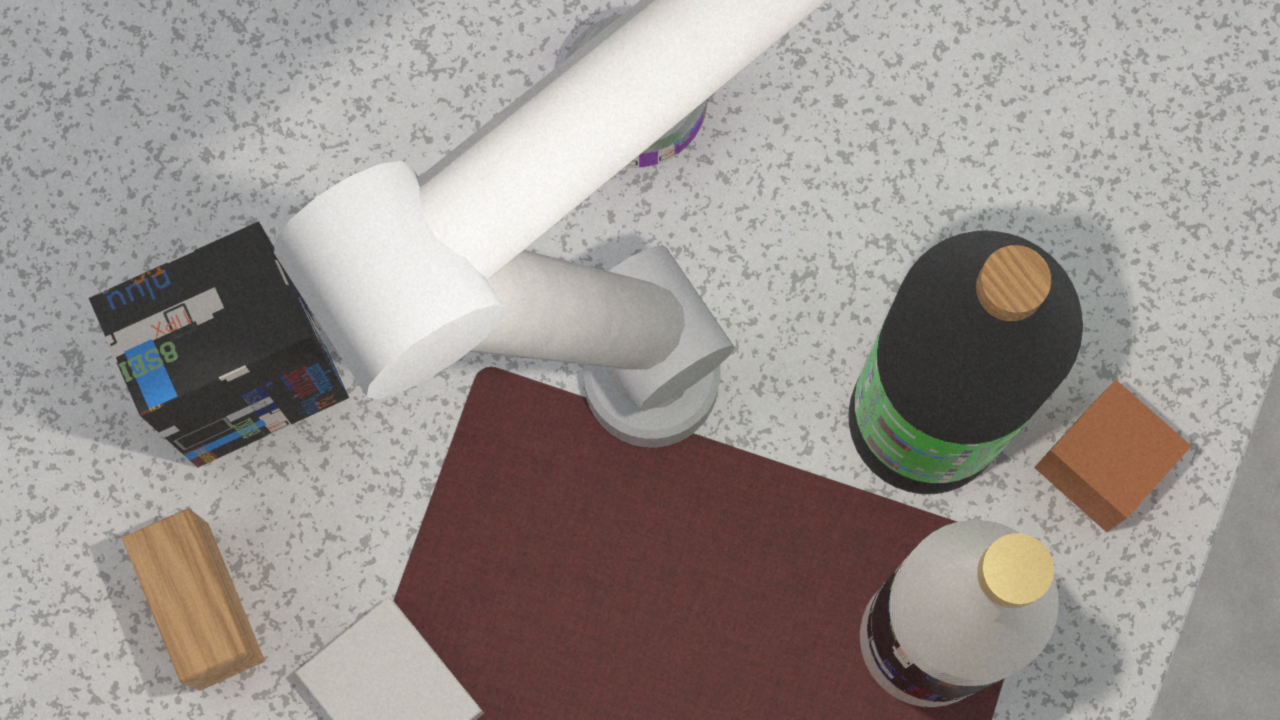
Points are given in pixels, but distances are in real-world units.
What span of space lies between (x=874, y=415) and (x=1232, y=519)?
0.972 m

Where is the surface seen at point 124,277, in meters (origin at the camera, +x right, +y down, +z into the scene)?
(-0.296, -0.047, 1.292)

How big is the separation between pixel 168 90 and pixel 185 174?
53 millimetres

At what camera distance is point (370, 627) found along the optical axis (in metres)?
1.225

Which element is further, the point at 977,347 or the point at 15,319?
the point at 15,319

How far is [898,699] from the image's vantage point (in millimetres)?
1239

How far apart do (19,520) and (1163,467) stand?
0.632 metres

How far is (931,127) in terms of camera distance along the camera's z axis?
51.66 inches

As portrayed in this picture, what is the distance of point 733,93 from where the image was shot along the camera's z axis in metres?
1.316

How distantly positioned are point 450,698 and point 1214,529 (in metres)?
0.435

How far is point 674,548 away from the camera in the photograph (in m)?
1.257

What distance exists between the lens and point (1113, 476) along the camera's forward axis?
3.978ft

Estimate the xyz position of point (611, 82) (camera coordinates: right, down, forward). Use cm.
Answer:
(-1.0, -10.0, 81.0)

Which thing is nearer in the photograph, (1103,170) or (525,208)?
(525,208)

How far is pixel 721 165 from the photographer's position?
1.307 m

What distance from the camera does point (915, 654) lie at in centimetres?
107.2

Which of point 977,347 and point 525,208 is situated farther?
point 977,347
